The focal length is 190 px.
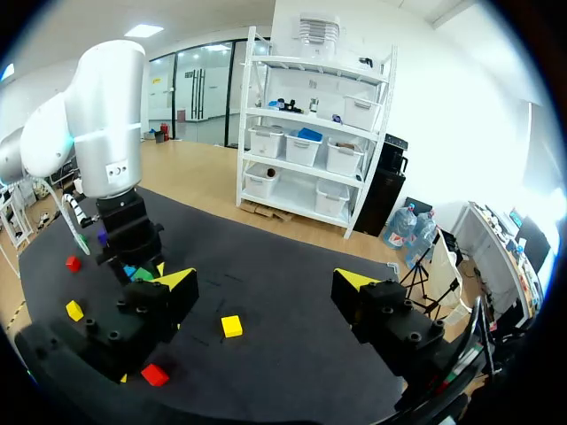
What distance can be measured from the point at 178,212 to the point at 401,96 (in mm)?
2163

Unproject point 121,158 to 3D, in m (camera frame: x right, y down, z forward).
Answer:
(-0.171, -0.055, 0.159)

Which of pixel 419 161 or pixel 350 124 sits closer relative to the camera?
pixel 350 124

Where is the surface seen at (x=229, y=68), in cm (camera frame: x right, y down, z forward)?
(-76.7, -252.3, 269.5)

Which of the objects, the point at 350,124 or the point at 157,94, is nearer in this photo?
the point at 350,124

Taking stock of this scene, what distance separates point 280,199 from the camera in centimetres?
180.3

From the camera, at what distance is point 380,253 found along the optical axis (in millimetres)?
1526

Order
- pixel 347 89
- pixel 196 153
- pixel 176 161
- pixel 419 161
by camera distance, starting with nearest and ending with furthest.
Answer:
1. pixel 347 89
2. pixel 419 161
3. pixel 176 161
4. pixel 196 153

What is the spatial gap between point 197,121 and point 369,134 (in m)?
3.54

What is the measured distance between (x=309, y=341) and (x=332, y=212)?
4.871 ft

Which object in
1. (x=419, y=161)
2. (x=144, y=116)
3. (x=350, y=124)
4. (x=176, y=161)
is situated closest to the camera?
(x=350, y=124)

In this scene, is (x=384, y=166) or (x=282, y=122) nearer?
(x=384, y=166)

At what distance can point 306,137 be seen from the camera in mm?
1478

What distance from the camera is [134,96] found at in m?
0.15

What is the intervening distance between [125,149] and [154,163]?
3.16 m

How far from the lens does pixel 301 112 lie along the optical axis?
5.031 feet

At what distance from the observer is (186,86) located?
10.175 ft

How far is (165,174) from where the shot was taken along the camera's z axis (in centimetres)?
236.9

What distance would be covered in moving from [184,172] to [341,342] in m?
2.73

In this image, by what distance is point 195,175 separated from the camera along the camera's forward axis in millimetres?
2422

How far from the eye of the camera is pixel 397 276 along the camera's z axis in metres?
0.41

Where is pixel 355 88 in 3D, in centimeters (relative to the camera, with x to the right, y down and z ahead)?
(81.0, -112.6, 139.3)

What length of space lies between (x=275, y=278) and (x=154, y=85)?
500.0 cm
